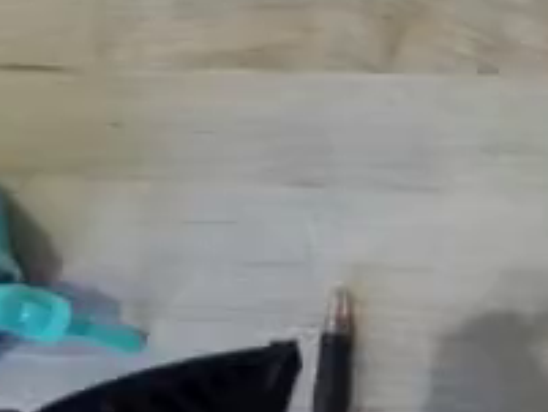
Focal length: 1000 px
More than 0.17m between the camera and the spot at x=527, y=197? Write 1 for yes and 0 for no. 1
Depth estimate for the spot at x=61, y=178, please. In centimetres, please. 43.5cm.
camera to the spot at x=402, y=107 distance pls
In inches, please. 15.6in.
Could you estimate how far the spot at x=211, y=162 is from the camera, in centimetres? 41.7cm.
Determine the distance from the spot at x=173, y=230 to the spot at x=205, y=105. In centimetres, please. 5.2cm.
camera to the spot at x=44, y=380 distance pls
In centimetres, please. 42.6cm.
